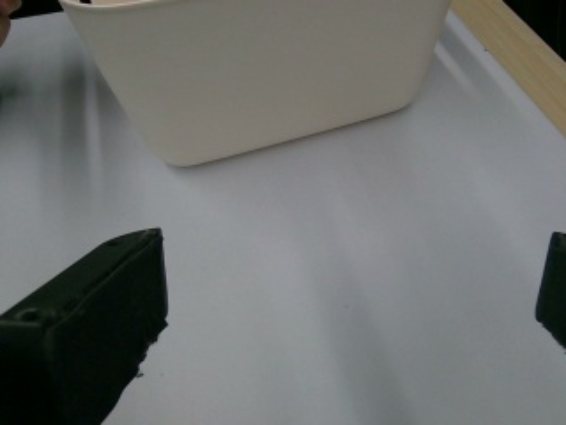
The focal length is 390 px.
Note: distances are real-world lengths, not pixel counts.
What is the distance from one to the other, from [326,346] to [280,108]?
0.172m

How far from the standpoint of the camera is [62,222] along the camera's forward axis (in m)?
0.309

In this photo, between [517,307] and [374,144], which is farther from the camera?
[374,144]

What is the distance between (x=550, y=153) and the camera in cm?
31.9

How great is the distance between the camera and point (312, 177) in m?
0.318

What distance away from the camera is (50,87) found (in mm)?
386

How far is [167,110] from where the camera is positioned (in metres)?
0.262

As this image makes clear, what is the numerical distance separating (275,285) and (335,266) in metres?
0.045

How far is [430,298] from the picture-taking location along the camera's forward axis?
26.1cm

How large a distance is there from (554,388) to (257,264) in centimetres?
20.9

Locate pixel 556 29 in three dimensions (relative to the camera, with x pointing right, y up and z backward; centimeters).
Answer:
(80.0, 53.7, -105.8)

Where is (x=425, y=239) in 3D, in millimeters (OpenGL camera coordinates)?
(108, -21, -284)

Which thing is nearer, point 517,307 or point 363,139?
point 517,307

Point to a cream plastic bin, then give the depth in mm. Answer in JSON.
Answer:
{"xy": [266, 71], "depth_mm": 255}

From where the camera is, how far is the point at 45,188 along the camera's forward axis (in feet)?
1.068

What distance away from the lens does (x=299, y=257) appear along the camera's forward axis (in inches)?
11.13

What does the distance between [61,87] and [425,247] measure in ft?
1.203

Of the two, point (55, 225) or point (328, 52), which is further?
point (55, 225)
